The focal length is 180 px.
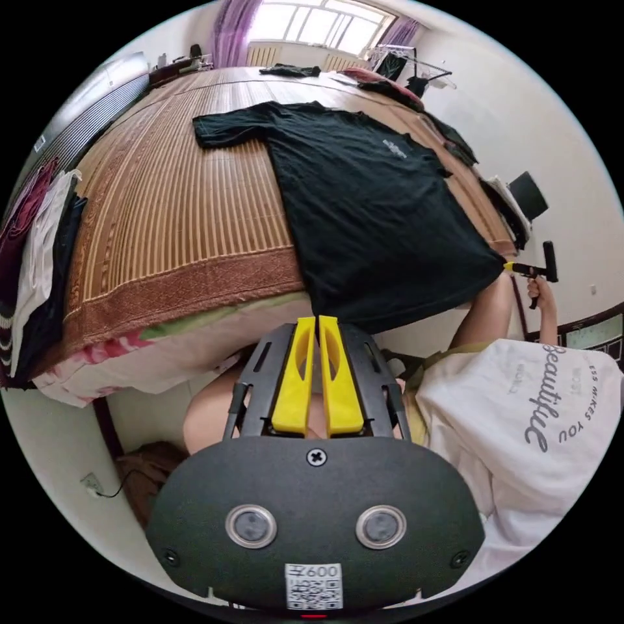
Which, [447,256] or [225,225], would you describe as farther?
[447,256]

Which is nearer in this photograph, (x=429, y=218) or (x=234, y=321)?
(x=234, y=321)

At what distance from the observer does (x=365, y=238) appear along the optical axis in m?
0.316

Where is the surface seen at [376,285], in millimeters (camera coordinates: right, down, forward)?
(110, -63, 327)

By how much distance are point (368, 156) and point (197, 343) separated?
60.8 cm

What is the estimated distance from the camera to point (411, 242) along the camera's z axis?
1.165 feet

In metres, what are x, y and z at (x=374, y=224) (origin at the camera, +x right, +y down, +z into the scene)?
(0.115, -0.188, 0.329)

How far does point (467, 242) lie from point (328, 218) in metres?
0.506

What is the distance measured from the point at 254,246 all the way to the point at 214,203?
0.118m

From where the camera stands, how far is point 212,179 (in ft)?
0.834

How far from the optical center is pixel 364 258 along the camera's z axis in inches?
12.24

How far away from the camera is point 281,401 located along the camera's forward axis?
7.0 cm

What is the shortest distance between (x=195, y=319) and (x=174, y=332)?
39mm

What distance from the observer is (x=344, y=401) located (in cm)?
7.1

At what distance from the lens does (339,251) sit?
0.295 m

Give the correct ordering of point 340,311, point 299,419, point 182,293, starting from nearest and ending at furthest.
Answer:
1. point 299,419
2. point 182,293
3. point 340,311

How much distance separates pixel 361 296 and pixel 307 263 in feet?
0.379

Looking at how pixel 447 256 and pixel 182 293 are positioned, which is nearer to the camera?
pixel 182 293

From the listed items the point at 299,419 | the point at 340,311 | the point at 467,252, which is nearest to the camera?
the point at 299,419

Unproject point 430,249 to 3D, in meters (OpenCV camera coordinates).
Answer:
(0.274, -0.168, 0.377)

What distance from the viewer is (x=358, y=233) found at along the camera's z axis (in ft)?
1.026

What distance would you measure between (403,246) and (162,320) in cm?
45.0

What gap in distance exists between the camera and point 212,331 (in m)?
0.247
